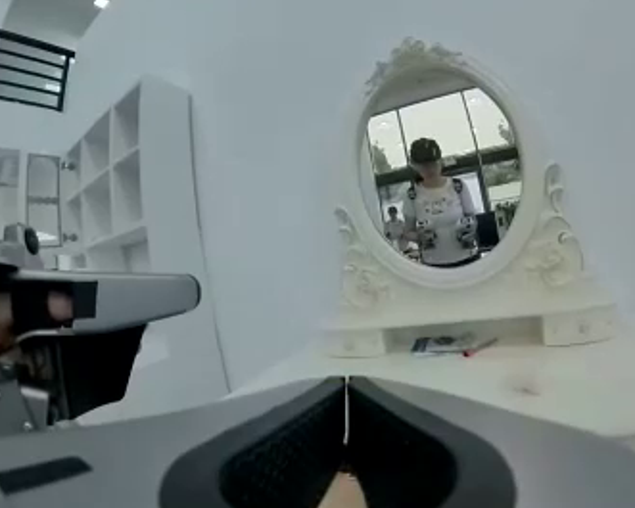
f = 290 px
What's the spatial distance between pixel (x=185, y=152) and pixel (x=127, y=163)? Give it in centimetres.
26

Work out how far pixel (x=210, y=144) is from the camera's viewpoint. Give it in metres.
1.19

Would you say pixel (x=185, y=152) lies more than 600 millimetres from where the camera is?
Yes

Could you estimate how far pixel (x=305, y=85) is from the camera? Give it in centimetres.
91

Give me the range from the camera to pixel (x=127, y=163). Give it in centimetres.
114

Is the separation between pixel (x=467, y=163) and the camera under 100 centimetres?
Yes

